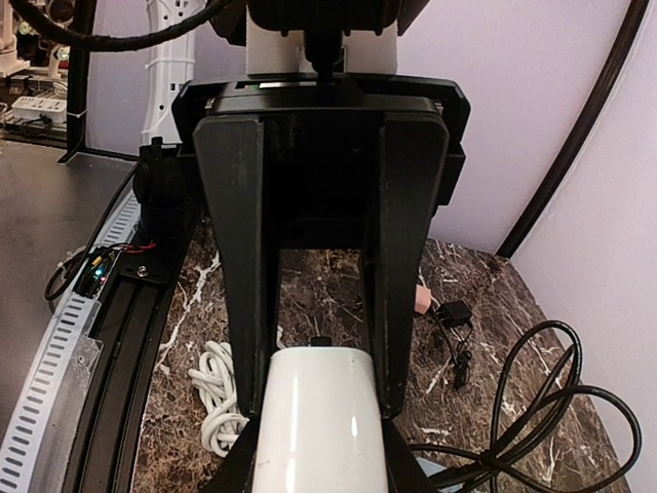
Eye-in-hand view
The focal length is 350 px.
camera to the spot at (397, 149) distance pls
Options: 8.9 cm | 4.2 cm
8.9 cm
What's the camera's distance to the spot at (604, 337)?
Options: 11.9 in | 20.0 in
20.0 in
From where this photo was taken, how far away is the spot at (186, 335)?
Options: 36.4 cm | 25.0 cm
36.4 cm
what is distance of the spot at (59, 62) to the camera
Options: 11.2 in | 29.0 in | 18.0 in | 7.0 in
29.0 in
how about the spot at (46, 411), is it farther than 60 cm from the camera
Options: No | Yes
No
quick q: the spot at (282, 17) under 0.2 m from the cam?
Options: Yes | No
Yes
